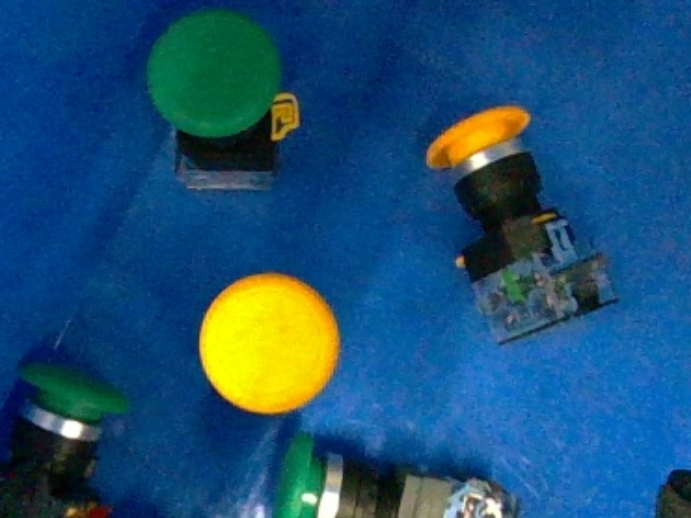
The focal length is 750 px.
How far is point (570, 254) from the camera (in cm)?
24.2
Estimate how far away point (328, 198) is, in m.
0.28
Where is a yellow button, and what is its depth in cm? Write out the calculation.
Location: (269, 341)
Edge pixels: (269, 272), (269, 414)
Apparent span = 414 - 272 = 142 px
Real span ≈ 3.8 cm
Depth = focal length × real span / apparent span = 750 × 3.8 / 142 = 20.1 cm
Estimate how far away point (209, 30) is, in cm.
20.9
